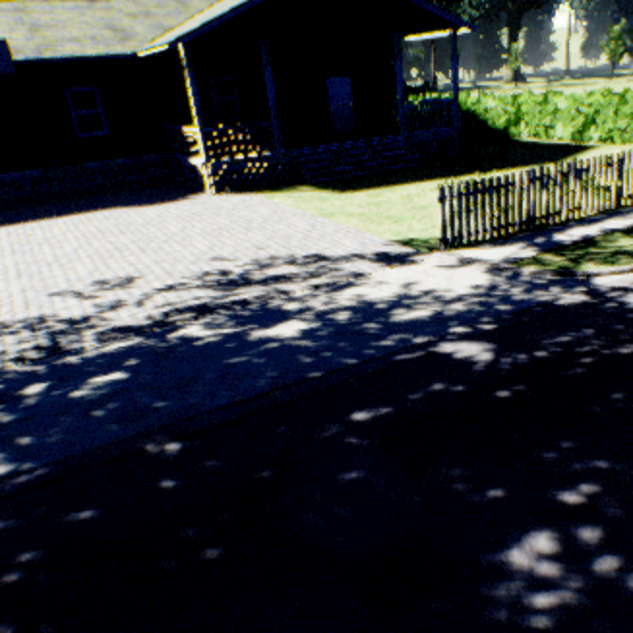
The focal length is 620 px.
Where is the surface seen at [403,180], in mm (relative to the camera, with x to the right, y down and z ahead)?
(2933, -4376, 20322)

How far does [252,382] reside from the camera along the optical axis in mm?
7630

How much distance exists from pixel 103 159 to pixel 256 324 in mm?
17286

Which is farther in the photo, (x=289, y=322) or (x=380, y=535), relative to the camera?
(x=289, y=322)

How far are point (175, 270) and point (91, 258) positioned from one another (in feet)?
9.15

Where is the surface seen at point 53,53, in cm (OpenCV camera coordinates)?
(-829, -841, 2206)

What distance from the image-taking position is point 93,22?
988 inches

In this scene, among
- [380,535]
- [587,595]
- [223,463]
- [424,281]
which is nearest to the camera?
[587,595]

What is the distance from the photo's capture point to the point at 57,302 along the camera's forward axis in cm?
1193

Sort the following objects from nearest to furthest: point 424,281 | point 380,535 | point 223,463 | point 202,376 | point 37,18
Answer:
1. point 380,535
2. point 223,463
3. point 202,376
4. point 424,281
5. point 37,18

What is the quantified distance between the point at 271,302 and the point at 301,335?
183 centimetres

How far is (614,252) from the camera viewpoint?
34.2 ft

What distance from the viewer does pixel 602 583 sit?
3954mm

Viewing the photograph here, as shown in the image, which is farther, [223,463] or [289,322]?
[289,322]

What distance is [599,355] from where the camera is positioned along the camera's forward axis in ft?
23.2

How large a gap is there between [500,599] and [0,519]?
438 cm

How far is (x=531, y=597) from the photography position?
3.97 meters

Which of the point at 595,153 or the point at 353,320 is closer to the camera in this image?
the point at 353,320

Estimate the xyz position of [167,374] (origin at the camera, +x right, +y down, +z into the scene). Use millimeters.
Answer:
(-1818, 758, 8118)

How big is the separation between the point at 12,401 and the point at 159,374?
5.57ft

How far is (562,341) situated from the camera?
7551mm

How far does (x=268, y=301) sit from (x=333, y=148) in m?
13.0

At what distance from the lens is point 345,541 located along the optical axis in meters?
4.81
